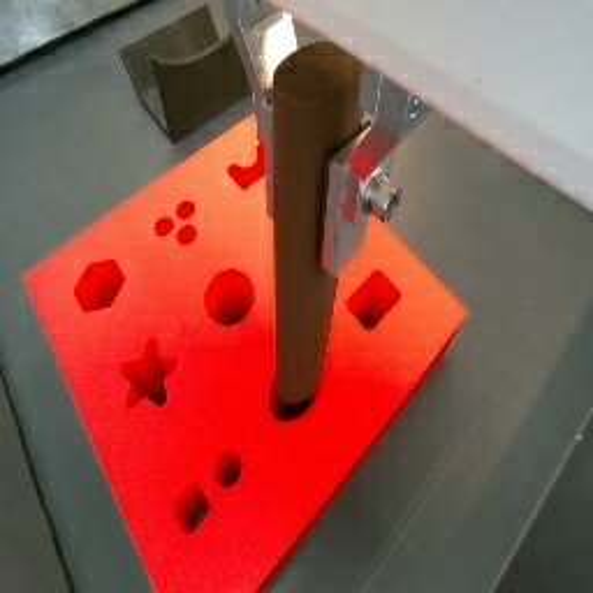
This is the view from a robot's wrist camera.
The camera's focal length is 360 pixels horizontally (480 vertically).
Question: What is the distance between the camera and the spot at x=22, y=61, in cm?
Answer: 46.1

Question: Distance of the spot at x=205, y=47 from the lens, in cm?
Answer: 45.3

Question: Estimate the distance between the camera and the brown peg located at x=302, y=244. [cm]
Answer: 14.6

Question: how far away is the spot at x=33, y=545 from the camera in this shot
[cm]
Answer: 22.3

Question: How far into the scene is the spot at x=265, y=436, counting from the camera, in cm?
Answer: 21.6

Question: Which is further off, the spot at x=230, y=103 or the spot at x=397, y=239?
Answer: spot at x=230, y=103

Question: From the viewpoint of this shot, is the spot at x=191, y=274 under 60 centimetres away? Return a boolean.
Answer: true

